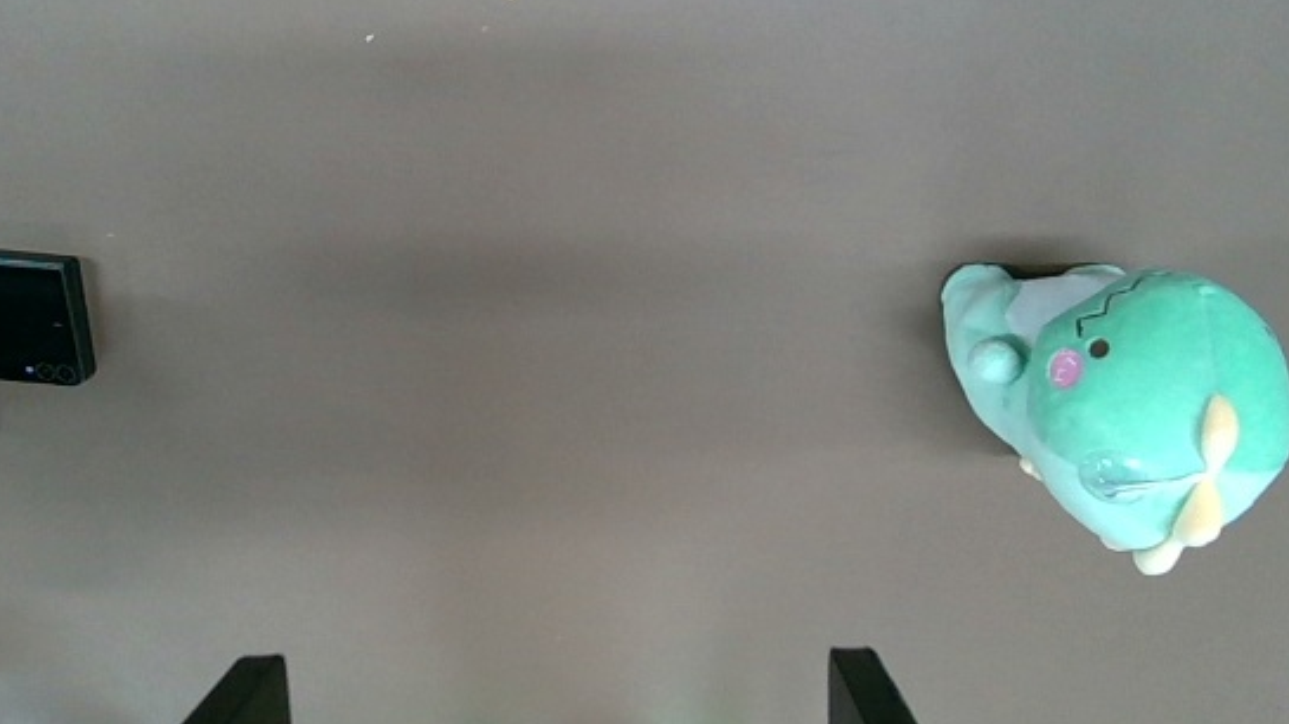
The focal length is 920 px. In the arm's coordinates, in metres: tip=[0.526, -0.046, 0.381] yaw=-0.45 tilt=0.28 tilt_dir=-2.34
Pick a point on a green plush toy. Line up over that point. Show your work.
Green plush toy: pixel (1138, 389)
Spot straight below the gripper: (653, 188)
Error right in the picture ≈ 0.205 m
Error up in the picture ≈ -0.044 m
Picture right, in the arm's axes = (cos(yaw), sin(yaw)) = (cos(-0.45), sin(-0.45)) = (0.900, -0.435)
Picture up, in the arm's axes = (-sin(yaw), cos(yaw)) = (0.435, 0.900)
Move = error right × picture right + error up × picture up = 0.205 × (0.900, -0.435) + (-0.044) × (0.435, 0.900) = (0.165, -0.129) m
New position = tip + move = (0.526, -0.046) + (0.165, -0.129) = (0.691, -0.175) m
Distance to move = √(0.165² + (-0.129)²) = 0.209 m
Already lined up (within 0.02 m)? 0.209 ≥ 0.02, so no
